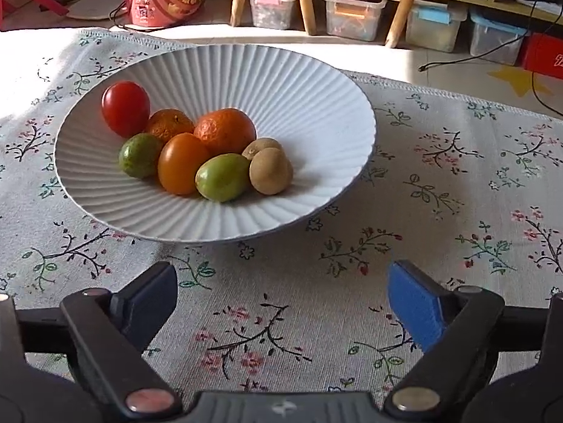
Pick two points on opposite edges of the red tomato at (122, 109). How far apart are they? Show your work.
Real size ~ 3.4 cm
Opposite edges: (104, 120), (148, 96)
Size in pixels = sqrt((148 - 104)**2 + (120 - 96)**2) = 50 px
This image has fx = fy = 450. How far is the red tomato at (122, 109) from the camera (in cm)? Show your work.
Distance from the camera = focal length * real size / size in pixels = 450 * 3.4 / 50 = 30.6 cm
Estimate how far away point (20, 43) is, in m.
0.444
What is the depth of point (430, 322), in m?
0.097
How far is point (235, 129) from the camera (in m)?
0.280
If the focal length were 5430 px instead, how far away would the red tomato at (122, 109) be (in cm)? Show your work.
Distance from the camera = focal length * real size / size in pixels = 5430 * 3.4 / 50 = 369.2 cm
